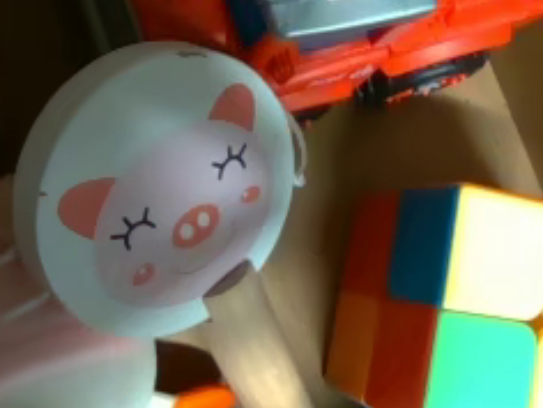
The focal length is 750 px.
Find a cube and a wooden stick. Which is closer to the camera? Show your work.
Cube: pixel (482, 326), depth ≈ 15.0 cm
Wooden stick: pixel (247, 337), depth ≈ 18.0 cm
Comparison: 15.0 < 18.0
Closer to the camera: cube
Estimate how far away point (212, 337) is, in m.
0.177
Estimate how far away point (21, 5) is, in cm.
16.0
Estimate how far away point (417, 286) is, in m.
0.156
